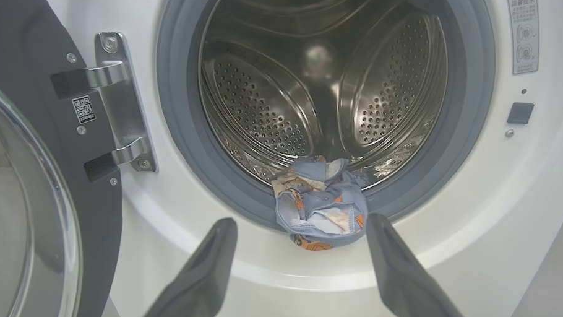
**Question:** What's the range from the camera to the surface at (417, 70) in centimetres?
**Answer:** 65

**Question:** In this picture, how far from the camera is the surface at (326, 71) in centimetres?
**Answer:** 65

**Question:** which of the surface at (156, 140) and the surface at (75, 192) does the camera see from farther away
**Answer:** surface at (156, 140)

